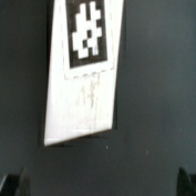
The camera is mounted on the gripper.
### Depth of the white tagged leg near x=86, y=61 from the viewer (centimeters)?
8.9 cm.

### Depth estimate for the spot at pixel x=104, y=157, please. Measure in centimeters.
12.8 cm.

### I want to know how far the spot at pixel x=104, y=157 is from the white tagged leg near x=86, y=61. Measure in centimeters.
5.4 cm.

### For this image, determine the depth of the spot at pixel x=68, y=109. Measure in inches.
3.5 in.

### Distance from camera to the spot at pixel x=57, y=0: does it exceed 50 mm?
Yes.

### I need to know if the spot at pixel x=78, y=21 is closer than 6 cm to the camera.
No.

